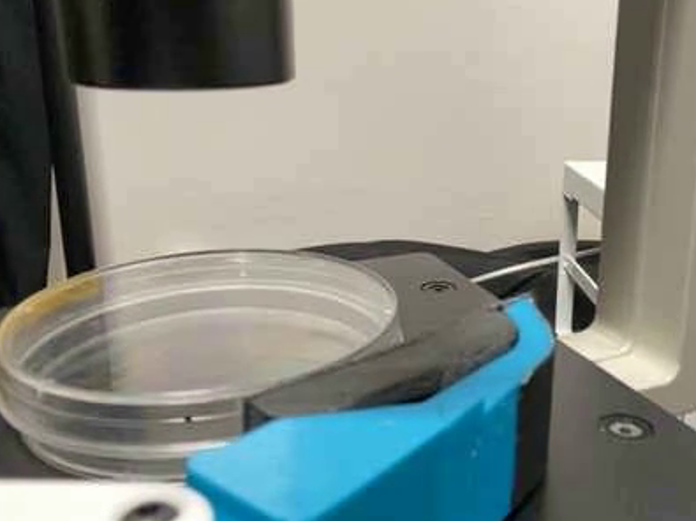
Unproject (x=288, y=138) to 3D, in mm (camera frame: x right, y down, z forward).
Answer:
(-69, -141, 914)

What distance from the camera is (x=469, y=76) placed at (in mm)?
900

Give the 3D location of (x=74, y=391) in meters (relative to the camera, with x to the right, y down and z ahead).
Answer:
(-0.052, 0.025, 0.160)

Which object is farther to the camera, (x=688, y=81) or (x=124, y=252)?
(x=124, y=252)

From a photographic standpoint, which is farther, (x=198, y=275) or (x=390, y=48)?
(x=390, y=48)

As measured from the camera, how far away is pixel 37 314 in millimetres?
193

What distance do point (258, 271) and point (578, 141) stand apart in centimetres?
77.8

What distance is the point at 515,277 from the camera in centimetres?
81.5

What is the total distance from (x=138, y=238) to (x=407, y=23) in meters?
0.394

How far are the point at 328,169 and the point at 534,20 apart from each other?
29.3 centimetres

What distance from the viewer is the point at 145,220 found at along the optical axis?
93.4 centimetres

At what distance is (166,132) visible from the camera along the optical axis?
0.905 meters

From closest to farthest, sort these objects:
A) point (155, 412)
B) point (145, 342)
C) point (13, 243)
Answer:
point (155, 412) < point (145, 342) < point (13, 243)

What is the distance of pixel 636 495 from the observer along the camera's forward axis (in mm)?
155

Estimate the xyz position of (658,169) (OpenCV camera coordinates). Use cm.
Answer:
(8.8, -2.6, 21.8)

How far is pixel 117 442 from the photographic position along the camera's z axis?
0.520 feet

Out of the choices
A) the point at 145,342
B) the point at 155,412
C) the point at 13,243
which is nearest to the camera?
the point at 155,412

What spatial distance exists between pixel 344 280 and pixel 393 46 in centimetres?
71.6

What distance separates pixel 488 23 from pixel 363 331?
76.3 centimetres

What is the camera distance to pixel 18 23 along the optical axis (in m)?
0.829

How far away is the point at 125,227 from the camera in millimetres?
935

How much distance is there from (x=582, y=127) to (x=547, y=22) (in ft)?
0.433
